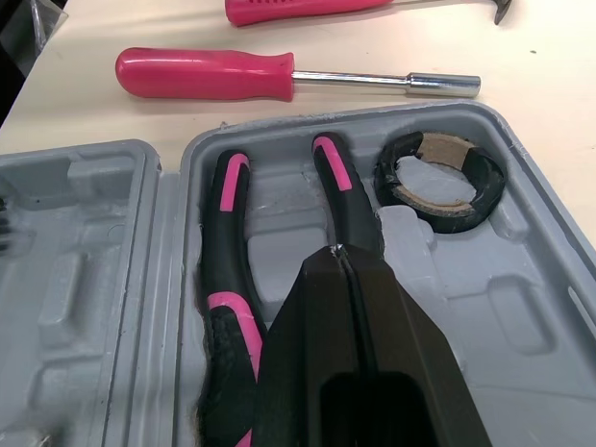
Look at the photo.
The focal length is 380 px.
Check: the black tape roll at (486, 176) nearer than 60 mm to camera?
A: No B: Yes
Answer: A
I need to know which of the spot at (191, 10) and the spot at (260, 96) is farther from the camera.
A: the spot at (260, 96) B: the spot at (191, 10)
Answer: B
Range to the spot at (164, 271)?
A: 12 mm B: 112 mm C: 26 mm D: 54 mm
Answer: B
Does the spot at (558, 332) or the spot at (326, 288) sit farther from the camera?
A: the spot at (326, 288) B: the spot at (558, 332)
Answer: B
How far away from the viewer does the spot at (129, 288) sit?
A: 55 mm B: 108 mm C: 214 mm D: 423 mm
Answer: B
Tell me the distance between the spot at (191, 10) and the black tape roll at (486, 176).
A: 54 mm B: 112 mm C: 230 mm
Answer: C
So how far away from us is the spot at (202, 211) in this picture?
A: 199 mm B: 83 mm C: 54 mm D: 129 mm
Answer: D
